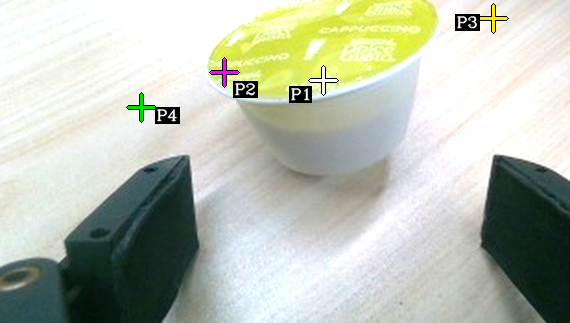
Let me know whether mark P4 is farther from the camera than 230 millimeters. No
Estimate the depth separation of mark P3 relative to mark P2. 53 millimeters
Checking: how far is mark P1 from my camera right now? 78 millimeters
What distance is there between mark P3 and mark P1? 101 millimeters
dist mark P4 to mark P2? 51 millimeters
